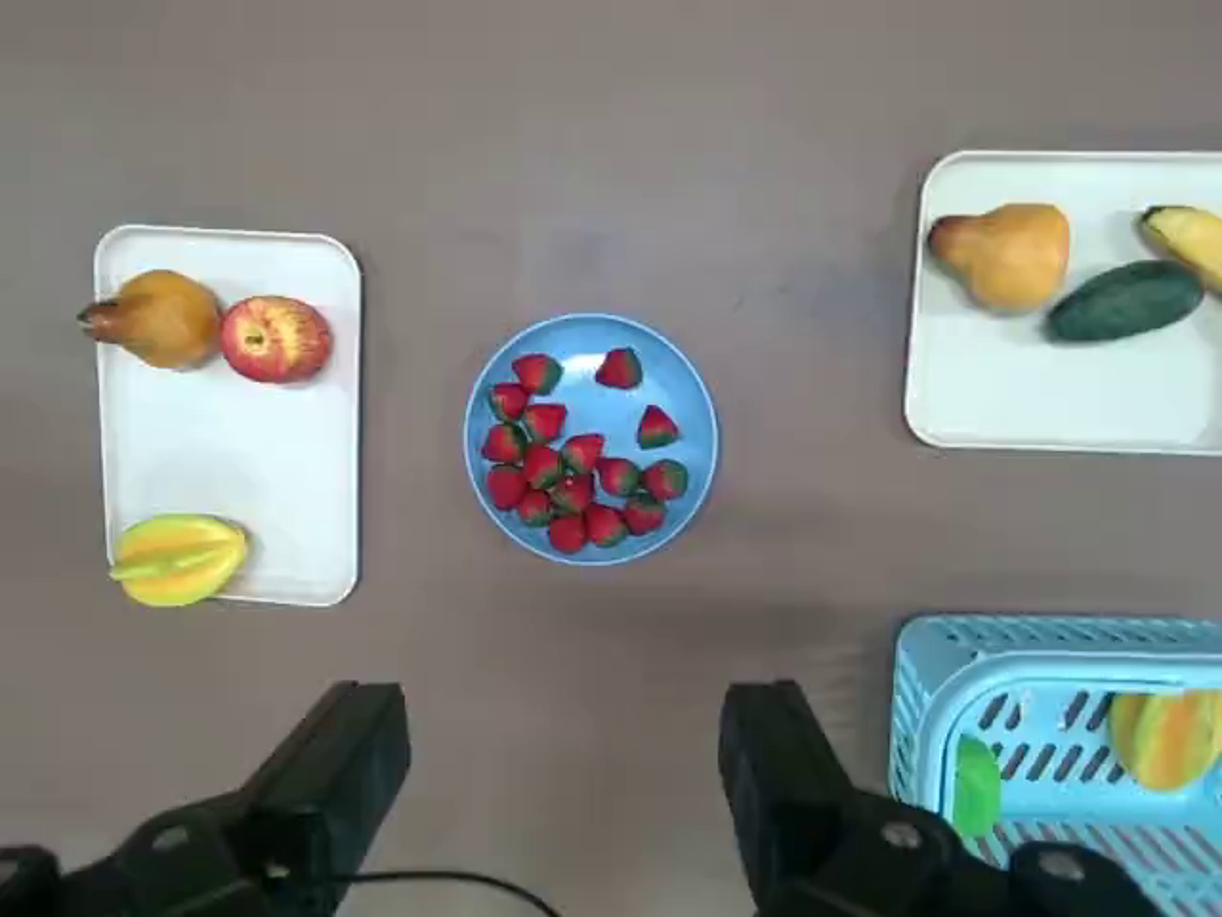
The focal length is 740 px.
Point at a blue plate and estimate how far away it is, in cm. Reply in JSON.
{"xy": [678, 373], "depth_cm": 57.3}
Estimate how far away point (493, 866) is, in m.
0.665
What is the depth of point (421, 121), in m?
0.569
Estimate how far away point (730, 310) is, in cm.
57.7
